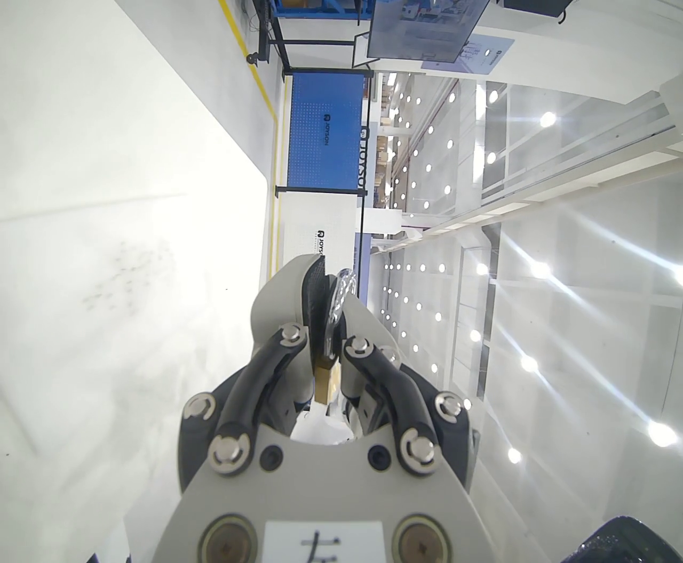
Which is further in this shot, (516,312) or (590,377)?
(516,312)

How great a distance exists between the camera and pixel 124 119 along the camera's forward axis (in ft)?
0.86

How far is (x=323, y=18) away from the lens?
234.7 centimetres

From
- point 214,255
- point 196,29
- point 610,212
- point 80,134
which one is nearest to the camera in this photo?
point 80,134

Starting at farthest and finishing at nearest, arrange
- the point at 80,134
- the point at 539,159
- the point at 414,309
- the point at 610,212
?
the point at 414,309
the point at 539,159
the point at 610,212
the point at 80,134

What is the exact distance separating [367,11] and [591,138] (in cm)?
470.5

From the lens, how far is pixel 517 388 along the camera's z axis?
20.138 feet

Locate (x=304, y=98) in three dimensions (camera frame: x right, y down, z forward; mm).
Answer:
(-361, -2382, 3236)

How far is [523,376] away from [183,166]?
7846 mm

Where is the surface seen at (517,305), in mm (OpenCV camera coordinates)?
(4673, 573, 6283)

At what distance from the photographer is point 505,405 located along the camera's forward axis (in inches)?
253.05

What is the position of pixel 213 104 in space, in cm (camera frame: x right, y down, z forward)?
(-79.9, -119.7, 166.1)

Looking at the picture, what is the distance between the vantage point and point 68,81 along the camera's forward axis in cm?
19.3

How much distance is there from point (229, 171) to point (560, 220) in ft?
23.39

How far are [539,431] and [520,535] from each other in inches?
100.22

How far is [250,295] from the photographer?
2.431ft

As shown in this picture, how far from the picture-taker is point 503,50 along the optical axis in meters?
2.56

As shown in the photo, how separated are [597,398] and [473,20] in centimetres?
638.6

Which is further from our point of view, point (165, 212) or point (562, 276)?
point (562, 276)

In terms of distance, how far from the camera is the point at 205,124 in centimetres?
41.9

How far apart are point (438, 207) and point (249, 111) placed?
8.13m

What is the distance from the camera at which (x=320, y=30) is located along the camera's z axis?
2.49 m

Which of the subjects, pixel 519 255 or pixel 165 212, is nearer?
pixel 165 212
